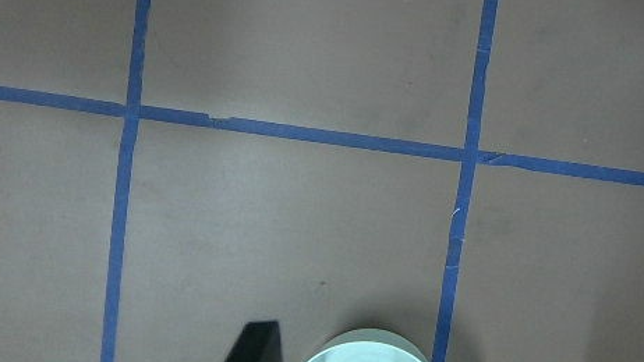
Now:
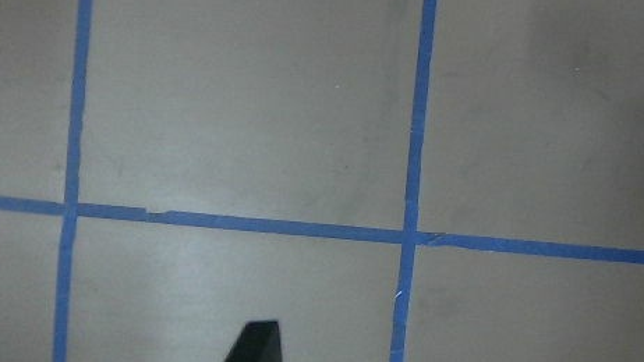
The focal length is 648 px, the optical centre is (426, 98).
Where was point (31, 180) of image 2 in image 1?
[94, 80]
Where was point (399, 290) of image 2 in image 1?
[457, 207]
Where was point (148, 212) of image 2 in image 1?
[210, 117]
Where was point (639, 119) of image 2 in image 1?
out of view
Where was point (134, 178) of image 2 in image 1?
[198, 84]
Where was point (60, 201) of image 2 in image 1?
[123, 102]
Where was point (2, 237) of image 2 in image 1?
[62, 136]
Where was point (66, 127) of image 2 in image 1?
[131, 28]
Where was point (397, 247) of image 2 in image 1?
[457, 164]
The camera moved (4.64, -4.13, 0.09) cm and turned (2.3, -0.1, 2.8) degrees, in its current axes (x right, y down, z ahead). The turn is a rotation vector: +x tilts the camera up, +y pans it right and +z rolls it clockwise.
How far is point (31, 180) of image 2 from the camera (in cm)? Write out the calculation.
Same point in image 1: (94, 80)
Lens distortion: small
With the camera's turn undone = (94, 80) rotated by (-2.3, 0.1, -2.8) degrees = (96, 122)
Disparity in x = 96 − 31 = 65 px
Pixels from centre = 96 − 426 = -330 px
Depth = (focal length × move right − pixels from centre × move ahead) / disparity = (648 × 4.64 − (-330) × 0.09) / 65 = (3006.72 − (-29.7)) / 65 = 3036.42 / 65 = 46.7 cm
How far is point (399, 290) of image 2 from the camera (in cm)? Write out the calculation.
Same point in image 1: (457, 207)
Lens distortion: small
With the camera's turn undone = (457, 207) rotated by (-2.3, 0.1, -2.8) degrees = (464, 232)
Disparity in x = 464 − 399 = 65 px
Pixels from centre = 464 − 426 = 38 px
Depth = (focal length × move right − pixels from centre × move ahead) / disparity = (648 × 4.64 − 38 × 0.09) / 65 = (3006.72 − 3.42) / 65 = 3003.3 / 65 = 46.2 cm
